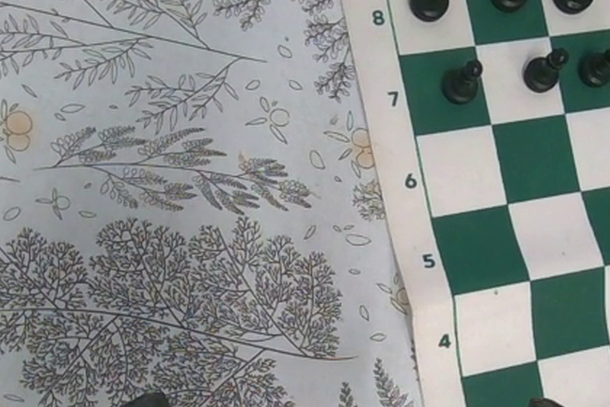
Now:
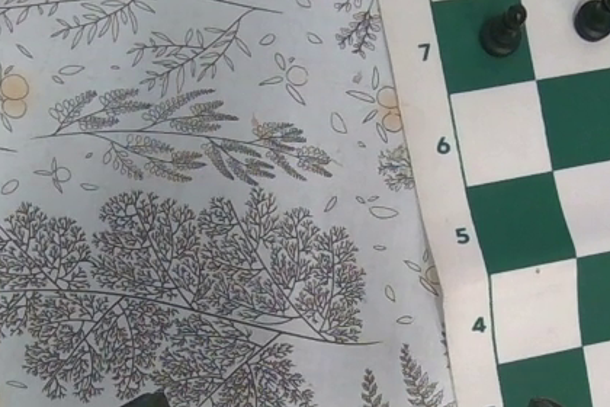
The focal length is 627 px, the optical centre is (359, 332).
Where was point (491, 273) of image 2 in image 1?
[455, 295]
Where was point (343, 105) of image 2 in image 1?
[321, 144]
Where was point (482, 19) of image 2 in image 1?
[444, 72]
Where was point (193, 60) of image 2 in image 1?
[186, 101]
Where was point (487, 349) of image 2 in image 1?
[452, 363]
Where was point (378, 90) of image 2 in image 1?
[352, 131]
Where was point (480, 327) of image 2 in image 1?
[445, 343]
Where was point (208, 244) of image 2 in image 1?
[197, 268]
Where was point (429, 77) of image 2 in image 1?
[397, 121]
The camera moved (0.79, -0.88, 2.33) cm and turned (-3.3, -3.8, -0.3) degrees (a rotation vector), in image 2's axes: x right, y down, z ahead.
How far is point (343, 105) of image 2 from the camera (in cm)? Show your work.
In image 1: (321, 144)
Lens distortion: small
With the camera's turn undone = (321, 144) rotated by (3.3, 3.8, 0.3) degrees = (363, 104)
Shift in x = 363 - 343 = 20 px
Pixels from centre = 363 - 359 = 4 px
Depth = (focal length · move right - pixels from centre · move ahead) / shift = (627 · 0.79 - 4 · 2.33) / 20 = (495.33 - 9.32) / 20 = 486.01 / 20 = 24.3 cm
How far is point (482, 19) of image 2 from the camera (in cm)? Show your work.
In image 1: (444, 72)
Lens distortion: small
With the camera's turn undone = (444, 72) rotated by (3.3, 3.8, 0.3) degrees = (491, 26)
Shift in x = 491 - 482 = 9 px, too small to triangulate
Depth ≈ 24.8 cm
